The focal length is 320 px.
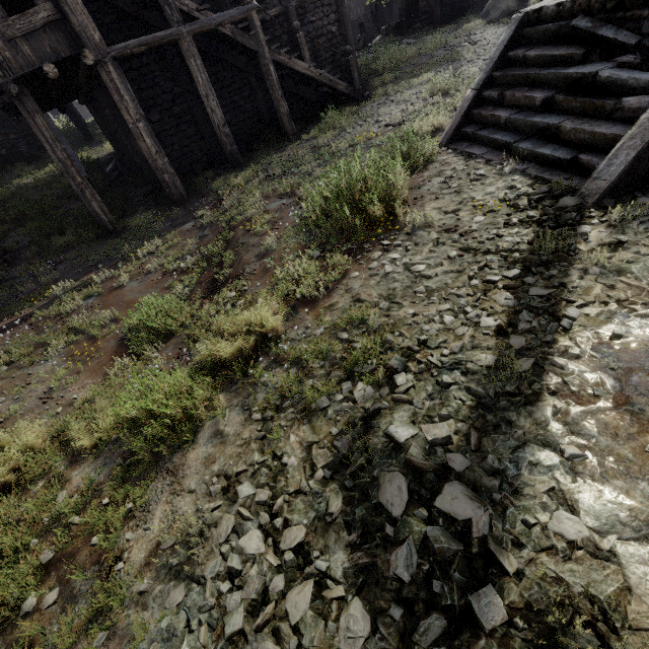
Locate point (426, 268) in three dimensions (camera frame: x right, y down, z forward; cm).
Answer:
(120, -66, 383)

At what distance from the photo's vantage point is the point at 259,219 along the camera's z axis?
6.96 m

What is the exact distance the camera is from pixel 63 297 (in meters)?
7.51

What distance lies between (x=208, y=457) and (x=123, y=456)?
1.06 m

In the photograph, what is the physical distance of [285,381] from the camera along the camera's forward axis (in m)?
3.10

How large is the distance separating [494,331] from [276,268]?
3.27 meters

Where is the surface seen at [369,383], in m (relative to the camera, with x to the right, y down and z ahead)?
(0.39, 0.52, 2.82)

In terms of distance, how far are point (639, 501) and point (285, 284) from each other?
3.94 metres

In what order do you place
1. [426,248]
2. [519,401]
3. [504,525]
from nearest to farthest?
[504,525] < [519,401] < [426,248]

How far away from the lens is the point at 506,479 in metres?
2.01

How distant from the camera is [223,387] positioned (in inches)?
136

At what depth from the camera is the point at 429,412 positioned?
2.49 m

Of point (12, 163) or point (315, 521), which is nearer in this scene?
point (315, 521)

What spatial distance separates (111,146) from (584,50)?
2044 centimetres

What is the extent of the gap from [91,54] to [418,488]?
1219 cm

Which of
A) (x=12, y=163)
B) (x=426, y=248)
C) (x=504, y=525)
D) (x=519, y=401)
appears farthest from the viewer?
(x=12, y=163)

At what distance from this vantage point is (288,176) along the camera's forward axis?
861 cm

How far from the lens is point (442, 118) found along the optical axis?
24.2 ft

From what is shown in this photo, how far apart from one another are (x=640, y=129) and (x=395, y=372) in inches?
148

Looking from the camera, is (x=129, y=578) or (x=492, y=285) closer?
(x=129, y=578)

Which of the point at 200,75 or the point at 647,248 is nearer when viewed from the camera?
the point at 647,248

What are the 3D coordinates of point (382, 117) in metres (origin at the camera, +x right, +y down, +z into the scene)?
(1.85, -6.58, 10.29)

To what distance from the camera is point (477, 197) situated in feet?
15.4
